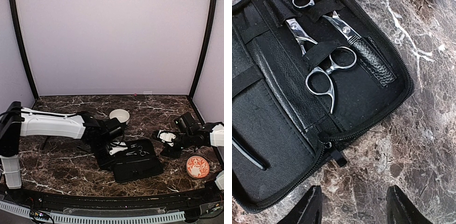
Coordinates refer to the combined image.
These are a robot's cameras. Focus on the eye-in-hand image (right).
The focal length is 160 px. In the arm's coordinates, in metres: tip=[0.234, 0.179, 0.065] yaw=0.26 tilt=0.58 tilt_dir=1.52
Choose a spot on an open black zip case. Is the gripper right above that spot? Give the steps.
Open black zip case: pixel (270, 126)
Going straight down, the gripper lands at: (343, 171)
Gap right in the picture: about -0.068 m
Gap up in the picture: about 0.043 m
Picture right, in the arm's axes = (cos(yaw), sin(yaw)) = (cos(0.26), sin(0.26)) = (0.966, 0.257)
Picture up, in the arm's axes = (-sin(yaw), cos(yaw)) = (-0.257, 0.966)
Move = gap right * picture right + gap up * picture up = -0.068 * (0.966, 0.257) + 0.043 * (-0.257, 0.966) = (-0.077, 0.024) m
Target = tip + move = (0.234, 0.179) + (-0.077, 0.024) = (0.157, 0.203) m
Length of the move = sqrt((-0.077)^2 + 0.024^2) = 0.081 m
Lined up (within 0.02 m)? 0.081 >= 0.02, so no
